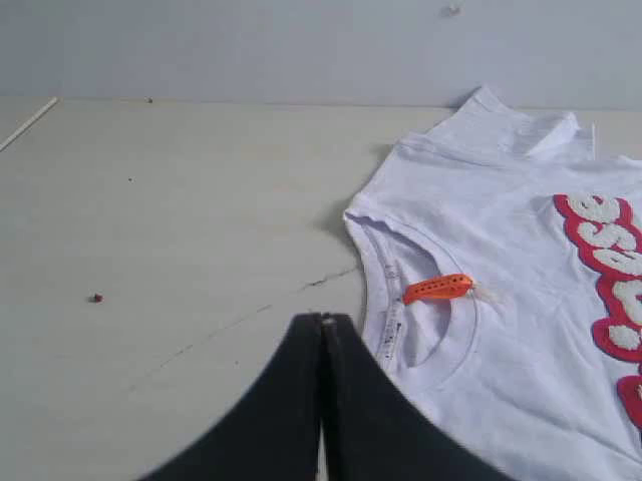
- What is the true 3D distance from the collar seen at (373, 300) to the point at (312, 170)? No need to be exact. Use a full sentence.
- distance from the collar seen at (373, 300) to the point at (312, 170) is roughly 20 cm
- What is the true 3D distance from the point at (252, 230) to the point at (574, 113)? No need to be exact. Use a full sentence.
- distance from the point at (252, 230) to the point at (574, 113) is roughly 46 cm
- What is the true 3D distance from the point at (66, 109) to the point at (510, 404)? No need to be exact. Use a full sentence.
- distance from the point at (66, 109) to the point at (510, 404) is roughly 61 cm
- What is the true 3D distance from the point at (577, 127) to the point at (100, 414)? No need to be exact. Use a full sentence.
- distance from the point at (577, 127) to the point at (100, 414) is roughly 59 cm
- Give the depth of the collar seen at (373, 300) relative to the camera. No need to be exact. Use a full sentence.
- From the lens, the collar seen at (373, 300) is about 37 cm away.
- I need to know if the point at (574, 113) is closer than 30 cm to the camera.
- No.
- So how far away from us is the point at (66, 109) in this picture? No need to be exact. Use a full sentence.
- Along the camera's viewing axis, the point at (66, 109) is 64 cm out.
